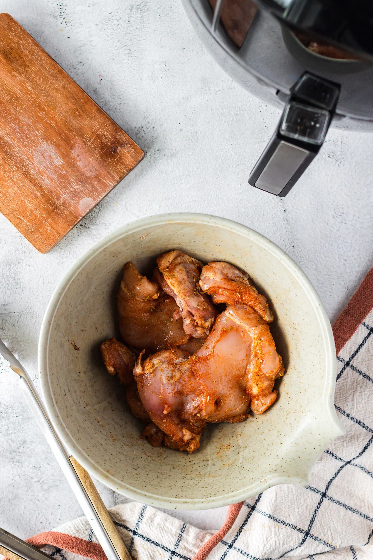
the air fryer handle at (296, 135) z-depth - 40 cm
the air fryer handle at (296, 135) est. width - 3 cm
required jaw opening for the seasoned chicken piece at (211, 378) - 8 cm
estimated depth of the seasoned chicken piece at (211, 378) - 51 cm
